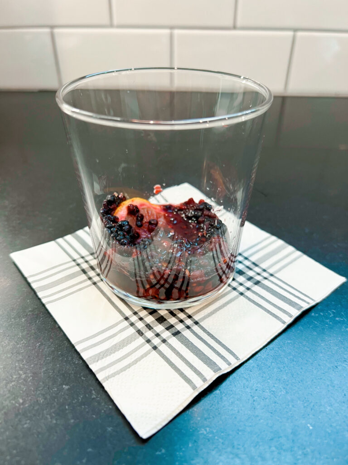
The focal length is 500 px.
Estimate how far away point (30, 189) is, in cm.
39.1
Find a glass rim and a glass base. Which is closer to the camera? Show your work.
Glass rim: pixel (163, 124), depth ≈ 21.5 cm
Glass base: pixel (167, 303), depth ≈ 26.7 cm
Comparison: 21.5 < 26.7
Answer: glass rim
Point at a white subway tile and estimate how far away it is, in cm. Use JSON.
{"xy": [237, 53], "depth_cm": 53.0}
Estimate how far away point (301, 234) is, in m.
0.343
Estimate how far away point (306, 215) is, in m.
0.365
